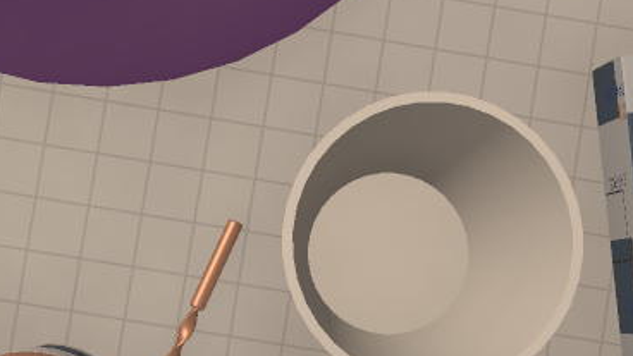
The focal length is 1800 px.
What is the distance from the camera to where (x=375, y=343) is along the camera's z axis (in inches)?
23.08

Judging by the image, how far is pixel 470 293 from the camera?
60.3cm

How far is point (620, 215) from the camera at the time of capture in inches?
24.00

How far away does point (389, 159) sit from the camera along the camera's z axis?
23.42 inches

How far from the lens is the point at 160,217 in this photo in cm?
61.3
